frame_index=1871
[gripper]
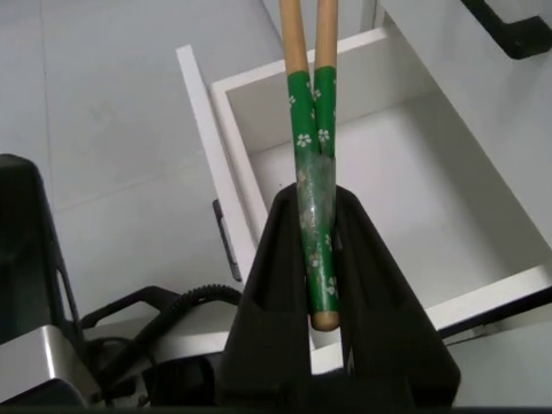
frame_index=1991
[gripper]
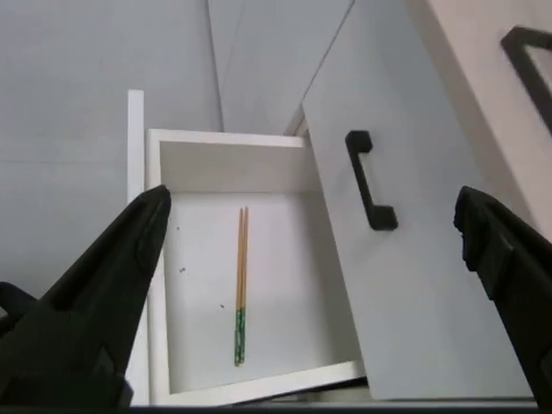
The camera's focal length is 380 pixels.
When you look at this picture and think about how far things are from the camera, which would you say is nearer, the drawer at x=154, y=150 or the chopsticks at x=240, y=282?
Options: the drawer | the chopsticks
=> the drawer
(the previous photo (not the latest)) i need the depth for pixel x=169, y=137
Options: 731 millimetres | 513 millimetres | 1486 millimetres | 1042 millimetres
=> 1042 millimetres
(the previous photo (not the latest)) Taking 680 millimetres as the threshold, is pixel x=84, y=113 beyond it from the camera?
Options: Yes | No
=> Yes
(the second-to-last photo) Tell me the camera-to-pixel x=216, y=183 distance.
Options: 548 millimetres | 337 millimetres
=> 337 millimetres
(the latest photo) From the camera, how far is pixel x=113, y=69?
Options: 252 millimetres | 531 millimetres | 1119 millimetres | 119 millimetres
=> 1119 millimetres
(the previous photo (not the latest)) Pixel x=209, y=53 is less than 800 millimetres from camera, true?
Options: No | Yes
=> No
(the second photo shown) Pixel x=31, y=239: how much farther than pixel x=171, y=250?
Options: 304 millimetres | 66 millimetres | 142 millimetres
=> 304 millimetres
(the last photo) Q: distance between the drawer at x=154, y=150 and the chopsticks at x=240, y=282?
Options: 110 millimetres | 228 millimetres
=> 228 millimetres
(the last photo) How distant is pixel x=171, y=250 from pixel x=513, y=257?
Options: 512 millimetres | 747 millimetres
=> 512 millimetres
